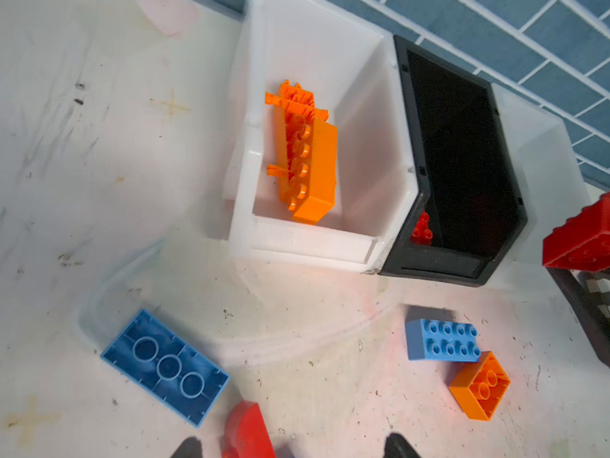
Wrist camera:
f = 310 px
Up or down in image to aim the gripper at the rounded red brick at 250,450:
down
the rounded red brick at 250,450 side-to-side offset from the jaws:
2.4cm left
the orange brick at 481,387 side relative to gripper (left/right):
right
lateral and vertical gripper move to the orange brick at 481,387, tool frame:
16.5cm right, 12.4cm down
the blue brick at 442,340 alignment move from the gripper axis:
12.9cm right, 8.7cm down
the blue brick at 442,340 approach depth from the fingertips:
14.8cm
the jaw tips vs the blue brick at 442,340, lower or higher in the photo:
lower
